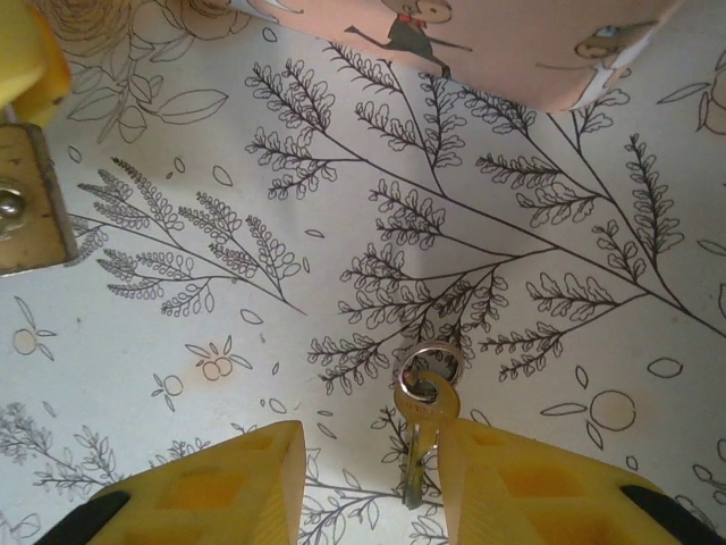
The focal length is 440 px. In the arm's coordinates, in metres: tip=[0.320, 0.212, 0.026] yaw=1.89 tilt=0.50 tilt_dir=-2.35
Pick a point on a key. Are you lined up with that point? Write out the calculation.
Key: pixel (418, 443)
Going straight down, the gripper lands at: (384, 420)
Error right in the picture ~ 0.008 m
Error up in the picture ~ -0.005 m
Picture right, in the arm's axes = (cos(yaw), sin(yaw)) = (cos(1.89), sin(1.89)) = (-0.314, 0.949)
Picture up, in the arm's axes = (-sin(yaw), cos(yaw)) = (-0.949, -0.314)
Move = error right * picture right + error up * picture up = 0.008 * (-0.314, 0.949) + (-0.005) * (-0.949, -0.314) = (0.002, 0.009) m
Goal = tip + move = (0.320, 0.212) + (0.002, 0.009) = (0.322, 0.221) m
Length of the move = sqrt(0.002**2 + 0.009**2) = 0.009 m
Lined up (within 0.02 m)? 0.009 < 0.02, so yes
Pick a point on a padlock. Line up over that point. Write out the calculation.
Padlock: pixel (23, 202)
Going straight down, the gripper lands at: (384, 420)
Error right in the picture ~ -0.055 m
Error up in the picture ~ 0.049 m
Picture right, in the arm's axes = (cos(yaw), sin(yaw)) = (cos(1.89), sin(1.89)) = (-0.314, 0.949)
Picture up, in the arm's axes = (-sin(yaw), cos(yaw)) = (-0.949, -0.314)
Move = error right * picture right + error up * picture up = -0.055 * (-0.314, 0.949) + 0.049 * (-0.949, -0.314) = (-0.029, -0.068) m
Goal = tip + move = (0.320, 0.212) + (-0.029, -0.068) = (0.291, 0.144) m
Length of the move = sqrt((-0.029)**2 + (-0.068)**2) = 0.074 m
Lined up before the move (within 0.02 m)? 0.074 >= 0.02, so no
